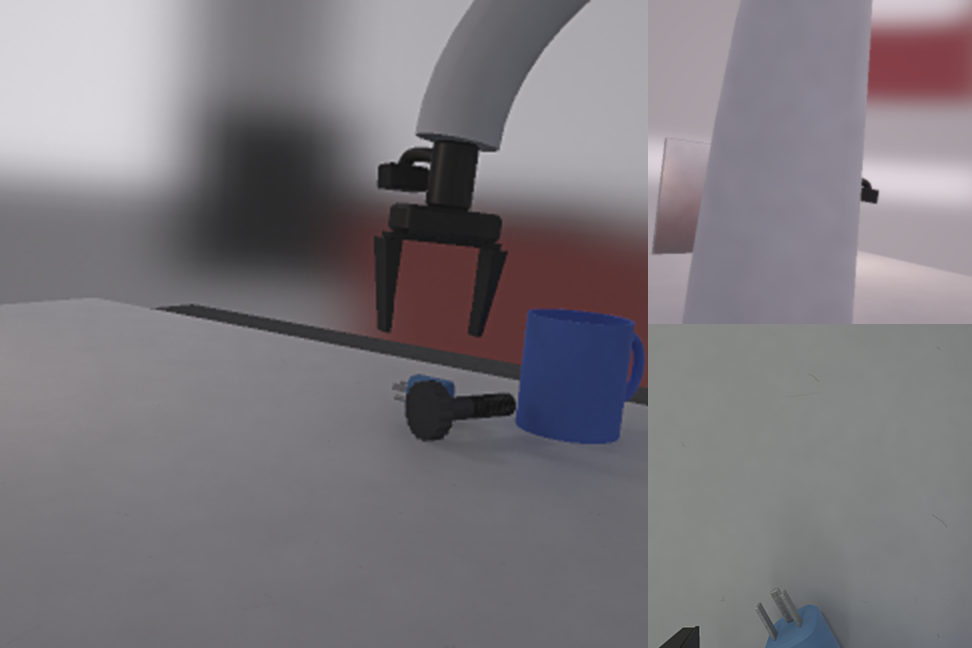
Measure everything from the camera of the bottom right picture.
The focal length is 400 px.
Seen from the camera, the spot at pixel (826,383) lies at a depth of 0.19 m.
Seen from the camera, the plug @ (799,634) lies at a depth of 0.17 m.
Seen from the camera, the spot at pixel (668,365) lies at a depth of 0.19 m.
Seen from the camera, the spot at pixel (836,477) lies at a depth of 0.19 m.
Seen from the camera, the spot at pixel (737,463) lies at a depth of 0.20 m.
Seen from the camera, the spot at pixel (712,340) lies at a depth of 0.19 m.
